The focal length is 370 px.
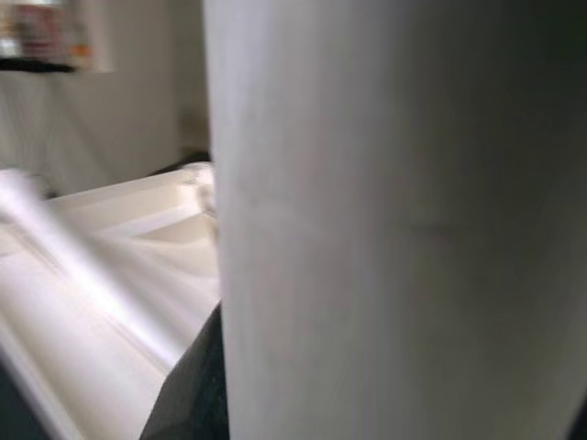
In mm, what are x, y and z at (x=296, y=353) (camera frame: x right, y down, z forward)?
(1, 23, 62)

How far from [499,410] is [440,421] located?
0.037 feet

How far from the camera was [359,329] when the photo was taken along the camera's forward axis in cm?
5.8

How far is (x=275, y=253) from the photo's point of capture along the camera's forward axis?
6.1cm

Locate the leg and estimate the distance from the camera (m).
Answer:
[394, 229], 0.054 m

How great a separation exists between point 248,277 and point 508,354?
4.5 centimetres

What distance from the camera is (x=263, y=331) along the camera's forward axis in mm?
65

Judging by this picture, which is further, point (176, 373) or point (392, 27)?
point (176, 373)

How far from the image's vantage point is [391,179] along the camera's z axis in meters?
0.054

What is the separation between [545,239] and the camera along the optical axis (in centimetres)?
5.6

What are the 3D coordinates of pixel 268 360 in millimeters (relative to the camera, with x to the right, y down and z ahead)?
(-4, 25, 65)

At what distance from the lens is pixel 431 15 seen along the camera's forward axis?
4.5cm

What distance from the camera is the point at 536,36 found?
0.046 metres

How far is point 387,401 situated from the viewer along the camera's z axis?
0.194 feet

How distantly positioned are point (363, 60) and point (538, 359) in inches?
2.26
